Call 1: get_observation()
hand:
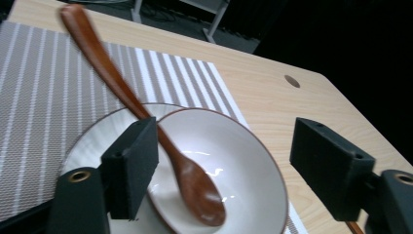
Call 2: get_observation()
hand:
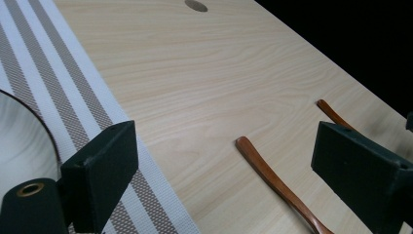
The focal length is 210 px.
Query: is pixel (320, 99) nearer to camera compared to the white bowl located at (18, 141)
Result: No
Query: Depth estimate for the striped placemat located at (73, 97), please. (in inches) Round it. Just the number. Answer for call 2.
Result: 8
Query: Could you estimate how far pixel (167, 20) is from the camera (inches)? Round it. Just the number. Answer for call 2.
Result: 14
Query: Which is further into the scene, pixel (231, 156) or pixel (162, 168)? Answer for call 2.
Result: pixel (231, 156)
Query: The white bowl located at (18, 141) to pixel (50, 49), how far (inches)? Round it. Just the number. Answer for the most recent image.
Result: 5
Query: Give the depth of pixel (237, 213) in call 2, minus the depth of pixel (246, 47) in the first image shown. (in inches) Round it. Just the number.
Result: -92
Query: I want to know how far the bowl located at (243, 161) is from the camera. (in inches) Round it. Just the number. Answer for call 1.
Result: 8
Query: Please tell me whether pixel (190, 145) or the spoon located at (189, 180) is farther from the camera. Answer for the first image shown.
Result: pixel (190, 145)
